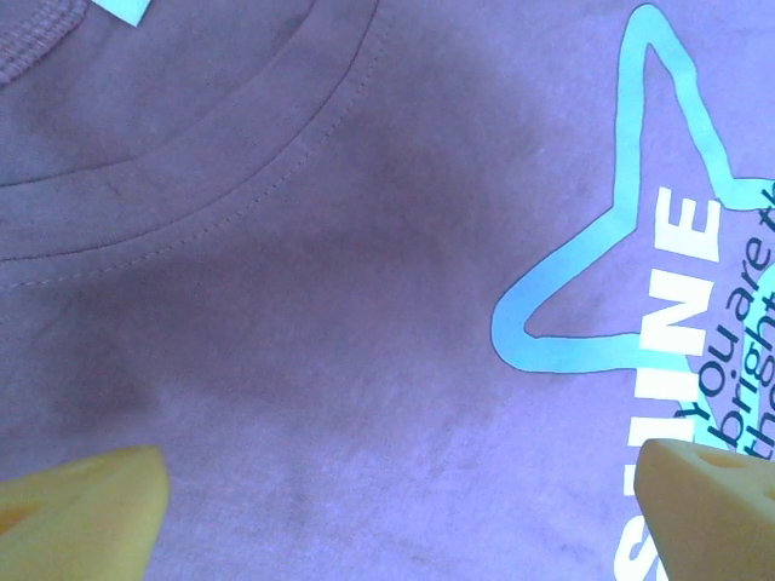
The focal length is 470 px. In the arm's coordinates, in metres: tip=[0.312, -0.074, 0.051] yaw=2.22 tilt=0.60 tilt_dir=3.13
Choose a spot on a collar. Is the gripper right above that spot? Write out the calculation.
Collar: pixel (182, 182)
Spot straight below the gripper: (346, 419)
Error right in the image: about -0.040 m
Error up in the image: about 0.062 m
Image right, in the arm's axes = (cos(yaw), sin(yaw)) = (cos(2.22), sin(2.22)) = (-0.605, 0.797)
Image up, in the arm's axes = (-sin(yaw), cos(yaw)) = (-0.797, -0.605)
Move = error right * image right + error up * image up = -0.040 * (-0.605, 0.797) + 0.062 * (-0.797, -0.605) = (-0.025, -0.069) m
New position = tip + move = (0.312, -0.074) + (-0.025, -0.069) = (0.287, -0.143) m
Distance to move = sqrt((-0.025)^2 + (-0.069)^2) = 0.073 m
Lined up (within 0.02 m)? 0.073 >= 0.02, so no
